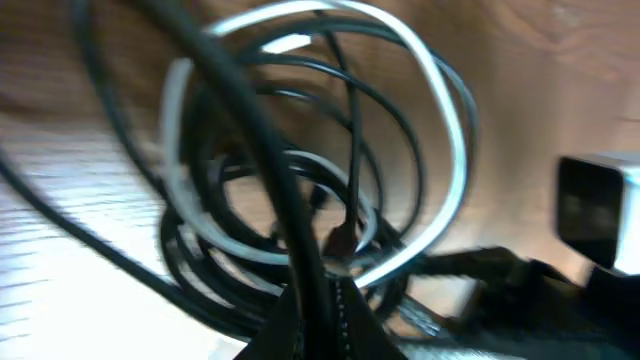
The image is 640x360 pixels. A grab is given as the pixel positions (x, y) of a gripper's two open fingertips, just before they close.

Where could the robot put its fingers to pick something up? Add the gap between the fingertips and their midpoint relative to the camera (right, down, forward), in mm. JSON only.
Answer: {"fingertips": [[380, 142], [407, 92]], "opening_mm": 40, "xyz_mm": [50, -44, 225]}

